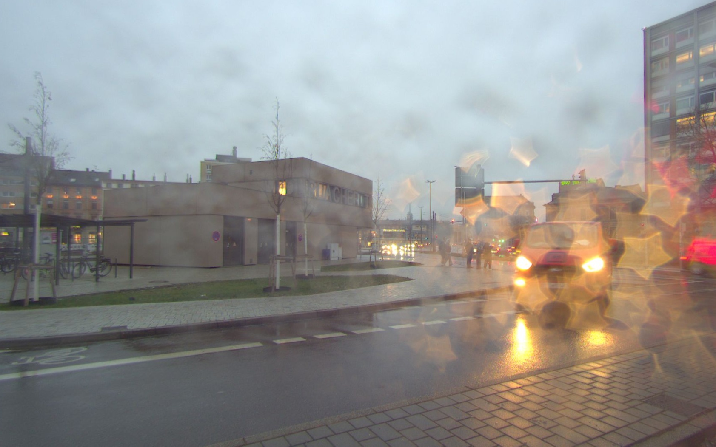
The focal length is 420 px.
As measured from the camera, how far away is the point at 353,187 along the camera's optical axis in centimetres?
3952

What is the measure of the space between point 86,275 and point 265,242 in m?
13.2

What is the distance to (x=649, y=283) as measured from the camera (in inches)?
346

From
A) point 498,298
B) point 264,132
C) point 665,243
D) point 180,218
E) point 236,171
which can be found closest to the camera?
point 498,298

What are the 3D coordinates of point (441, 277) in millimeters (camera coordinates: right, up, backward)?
(3297, -2059, -16485)

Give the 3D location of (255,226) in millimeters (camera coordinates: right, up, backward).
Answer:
(-6468, -193, -26551)

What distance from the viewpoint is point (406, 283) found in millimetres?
13766

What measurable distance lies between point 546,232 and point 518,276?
1185 mm

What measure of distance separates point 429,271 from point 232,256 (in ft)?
39.3

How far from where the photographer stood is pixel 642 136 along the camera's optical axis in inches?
2856

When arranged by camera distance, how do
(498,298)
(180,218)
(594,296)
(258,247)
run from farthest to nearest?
(258,247) > (180,218) > (498,298) > (594,296)

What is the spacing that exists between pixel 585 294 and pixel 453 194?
1723 cm

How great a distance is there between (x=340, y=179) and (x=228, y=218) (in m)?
13.9

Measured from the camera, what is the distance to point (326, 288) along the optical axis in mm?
12840

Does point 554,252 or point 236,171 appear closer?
point 554,252

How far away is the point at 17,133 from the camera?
36.2ft

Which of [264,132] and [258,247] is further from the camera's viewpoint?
[258,247]

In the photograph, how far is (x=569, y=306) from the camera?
29.6 ft

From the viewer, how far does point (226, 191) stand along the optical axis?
2390cm

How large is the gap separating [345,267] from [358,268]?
187 cm

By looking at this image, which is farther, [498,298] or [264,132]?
[264,132]

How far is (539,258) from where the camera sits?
9.52 metres

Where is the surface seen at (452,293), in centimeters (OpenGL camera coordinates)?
(260, -185, -1140)
